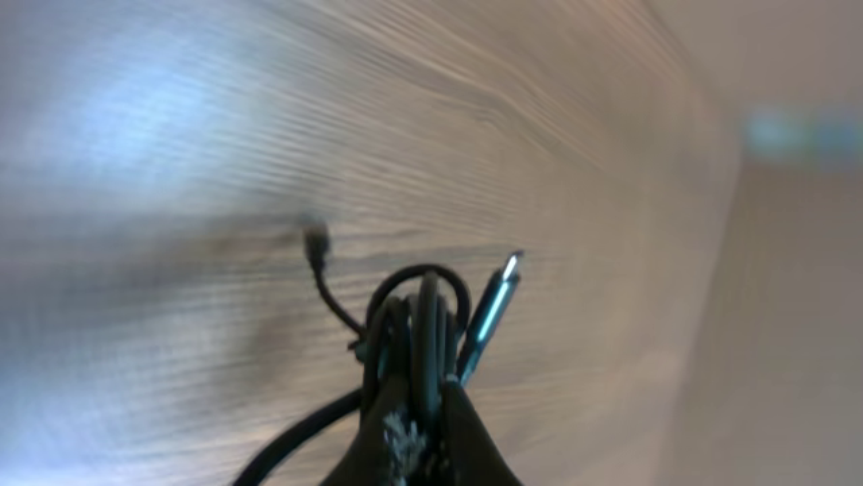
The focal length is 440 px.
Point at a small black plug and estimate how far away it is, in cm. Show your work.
Position in the image: (316, 234)
Endpoints: (315, 223), (319, 270)
Size in pixels = sqrt((319 - 315)^2 + (270 - 223)^2) = 47 px
True size ≈ 2.6 cm
Depth = focal length * true size / size in pixels = 440 * 2.6 / 47 = 24.3 cm
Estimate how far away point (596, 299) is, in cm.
46.1
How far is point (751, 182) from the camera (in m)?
0.718
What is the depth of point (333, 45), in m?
0.221
